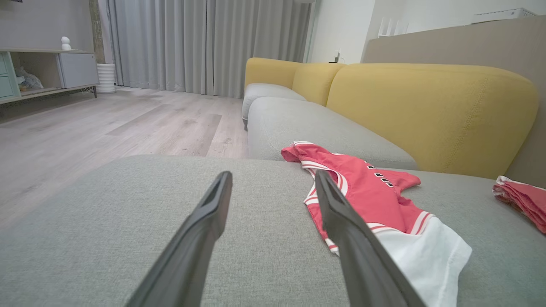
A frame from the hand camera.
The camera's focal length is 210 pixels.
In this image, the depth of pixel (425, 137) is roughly 0.76 m.
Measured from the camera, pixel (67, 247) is 0.21 m away.
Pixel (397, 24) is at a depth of 1.61 m.
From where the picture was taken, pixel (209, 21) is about 3.02 m away.
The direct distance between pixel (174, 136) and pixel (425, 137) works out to 1.52 m.
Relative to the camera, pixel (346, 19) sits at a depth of 2.04 m.
